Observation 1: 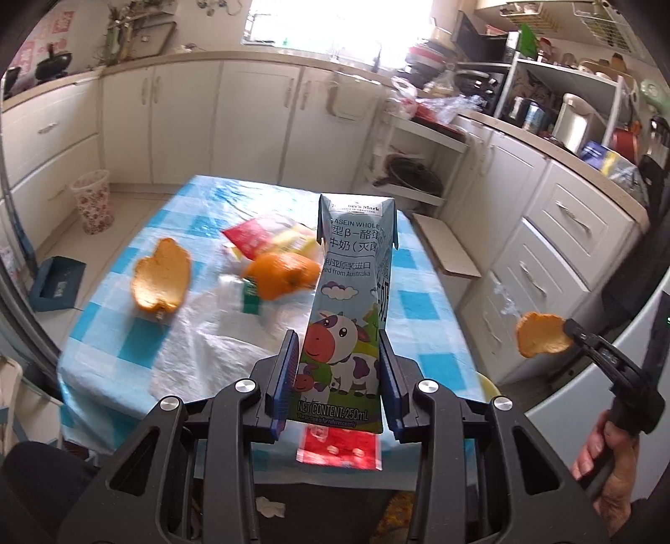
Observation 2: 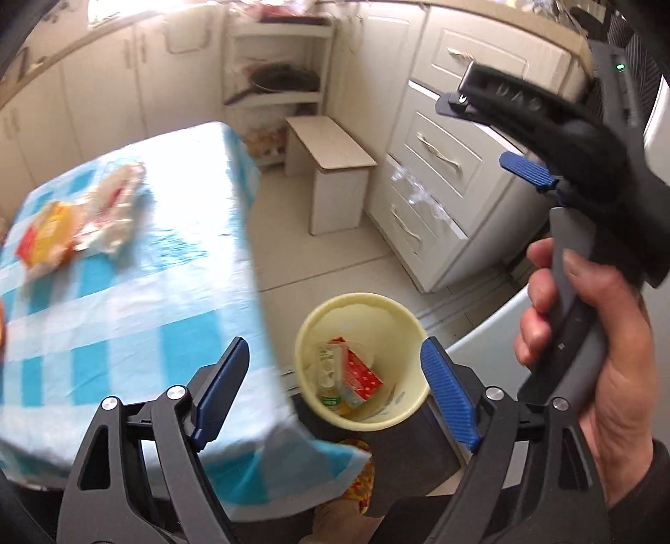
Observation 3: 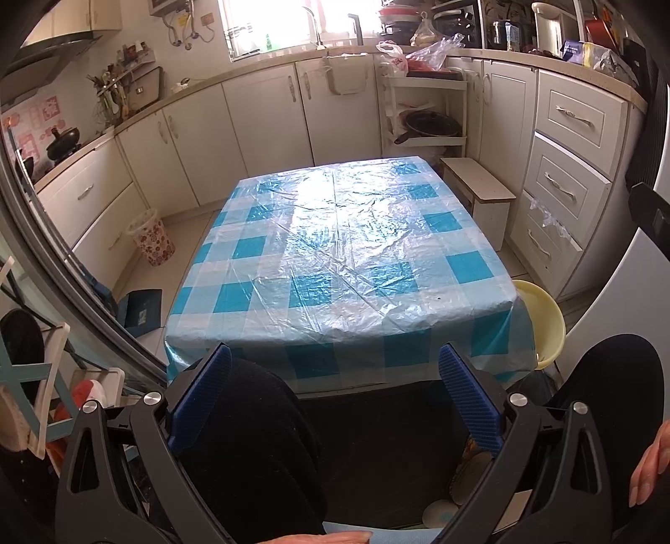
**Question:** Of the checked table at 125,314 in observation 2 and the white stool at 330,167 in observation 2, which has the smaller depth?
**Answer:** The checked table.

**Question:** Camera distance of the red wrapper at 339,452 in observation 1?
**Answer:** 179 mm.

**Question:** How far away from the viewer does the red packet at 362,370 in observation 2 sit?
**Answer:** 520 mm.

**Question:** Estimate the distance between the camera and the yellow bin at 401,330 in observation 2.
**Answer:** 433 mm.

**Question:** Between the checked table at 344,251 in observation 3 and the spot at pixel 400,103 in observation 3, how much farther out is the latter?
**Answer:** 654 mm.

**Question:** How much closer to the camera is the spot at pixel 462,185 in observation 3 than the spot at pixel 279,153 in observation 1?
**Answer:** 225 mm.

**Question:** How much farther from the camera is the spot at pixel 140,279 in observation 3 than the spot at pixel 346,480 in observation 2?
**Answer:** 936 mm.

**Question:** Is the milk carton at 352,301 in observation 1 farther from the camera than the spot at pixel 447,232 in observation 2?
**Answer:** No.

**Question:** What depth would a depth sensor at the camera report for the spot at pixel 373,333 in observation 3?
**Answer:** 277 mm.

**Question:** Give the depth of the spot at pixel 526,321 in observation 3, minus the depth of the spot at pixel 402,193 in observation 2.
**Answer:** -374 mm.

